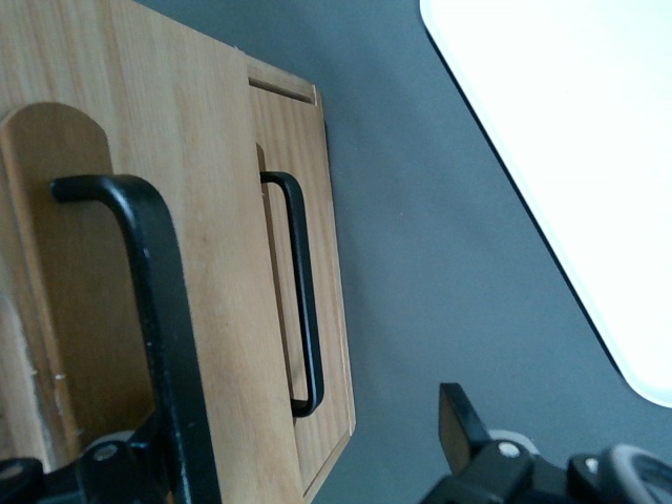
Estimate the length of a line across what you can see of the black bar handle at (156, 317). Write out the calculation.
Real span ≈ 9.2 cm
Edges: (100, 176), (215, 462)
Span in pixels = √((215 − 100)² + (462 − 176)²) = 308 px
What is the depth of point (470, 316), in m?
0.360
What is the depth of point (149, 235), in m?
0.111
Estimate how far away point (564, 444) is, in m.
0.348
